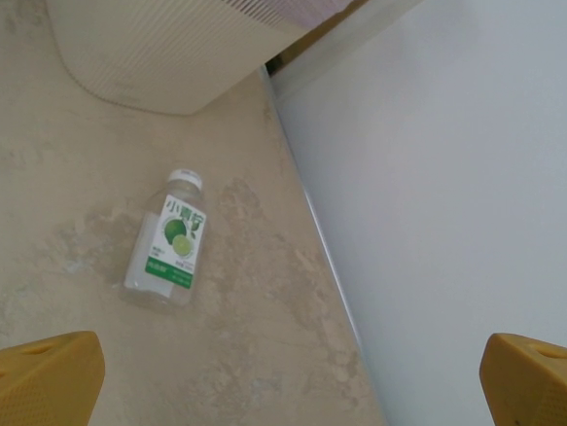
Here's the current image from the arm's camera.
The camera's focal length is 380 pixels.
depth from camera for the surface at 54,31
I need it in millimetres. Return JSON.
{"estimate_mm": 424}
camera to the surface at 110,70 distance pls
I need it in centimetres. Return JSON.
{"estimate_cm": 41.8}
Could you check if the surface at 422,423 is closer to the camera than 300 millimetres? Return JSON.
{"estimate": false}
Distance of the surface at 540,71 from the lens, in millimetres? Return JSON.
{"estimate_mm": 536}
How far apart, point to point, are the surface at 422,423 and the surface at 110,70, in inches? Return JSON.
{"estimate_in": 28.7}
